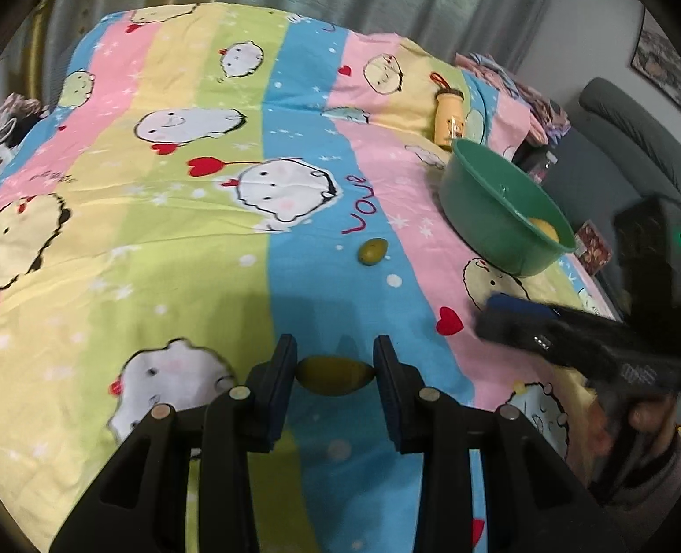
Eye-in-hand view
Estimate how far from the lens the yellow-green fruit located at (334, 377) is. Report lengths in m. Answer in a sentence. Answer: Measured from the camera, the yellow-green fruit located at (334, 377) is 0.108 meters away.
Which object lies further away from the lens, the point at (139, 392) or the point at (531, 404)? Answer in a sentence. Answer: Between the point at (531, 404) and the point at (139, 392), the one that lies farther from the camera is the point at (531, 404).
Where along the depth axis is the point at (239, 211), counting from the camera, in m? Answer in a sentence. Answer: The estimated depth of the point at (239, 211) from the camera is 0.207 meters.
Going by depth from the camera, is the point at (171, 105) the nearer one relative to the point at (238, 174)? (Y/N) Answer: N
